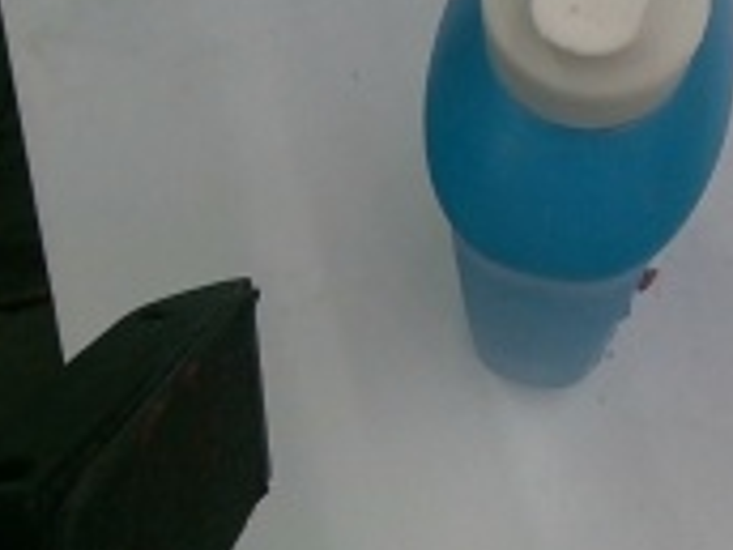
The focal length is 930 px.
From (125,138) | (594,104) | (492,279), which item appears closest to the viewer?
(594,104)

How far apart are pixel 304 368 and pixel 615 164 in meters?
0.192

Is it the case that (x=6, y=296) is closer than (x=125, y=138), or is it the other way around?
(x=125, y=138)

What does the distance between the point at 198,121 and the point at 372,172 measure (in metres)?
0.064

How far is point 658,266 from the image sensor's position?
0.996ft

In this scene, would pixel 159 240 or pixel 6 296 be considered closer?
pixel 159 240

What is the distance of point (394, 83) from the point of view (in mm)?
333

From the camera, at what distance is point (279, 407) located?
0.313 m

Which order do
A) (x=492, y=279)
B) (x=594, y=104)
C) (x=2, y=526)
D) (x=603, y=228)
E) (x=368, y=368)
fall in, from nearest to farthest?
1. (x=2, y=526)
2. (x=594, y=104)
3. (x=603, y=228)
4. (x=492, y=279)
5. (x=368, y=368)

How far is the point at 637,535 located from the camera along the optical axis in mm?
285

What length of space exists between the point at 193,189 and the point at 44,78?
68 millimetres

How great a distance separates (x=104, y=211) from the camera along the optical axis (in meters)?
0.338

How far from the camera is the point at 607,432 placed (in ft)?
0.965

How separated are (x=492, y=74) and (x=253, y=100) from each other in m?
0.214

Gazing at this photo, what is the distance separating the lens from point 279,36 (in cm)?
34.3

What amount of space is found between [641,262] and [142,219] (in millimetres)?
218

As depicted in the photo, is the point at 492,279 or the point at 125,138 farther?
the point at 125,138

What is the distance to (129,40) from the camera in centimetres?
35.1

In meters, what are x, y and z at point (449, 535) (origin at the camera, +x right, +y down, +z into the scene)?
(0.027, 0.083, 0.295)

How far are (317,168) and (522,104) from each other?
20.1 cm

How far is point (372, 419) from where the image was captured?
1.008 feet

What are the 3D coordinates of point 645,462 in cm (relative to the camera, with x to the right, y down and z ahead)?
(9.0, 6.1, 29.0)

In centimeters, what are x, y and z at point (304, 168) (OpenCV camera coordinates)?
(-2.0, -3.7, 33.0)
